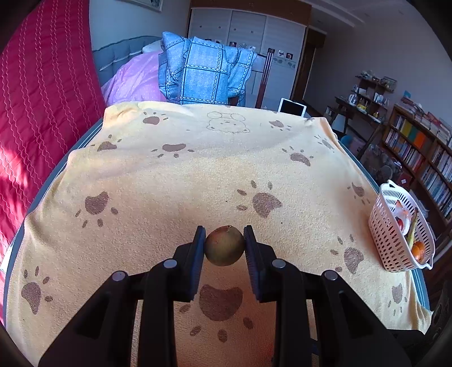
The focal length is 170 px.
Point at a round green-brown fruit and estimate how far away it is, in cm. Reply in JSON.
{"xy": [225, 246], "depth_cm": 10.8}
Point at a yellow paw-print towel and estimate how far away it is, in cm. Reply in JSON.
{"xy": [198, 175], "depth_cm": 24.8}
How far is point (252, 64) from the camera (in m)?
0.621
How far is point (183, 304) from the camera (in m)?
0.132
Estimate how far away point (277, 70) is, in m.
2.897
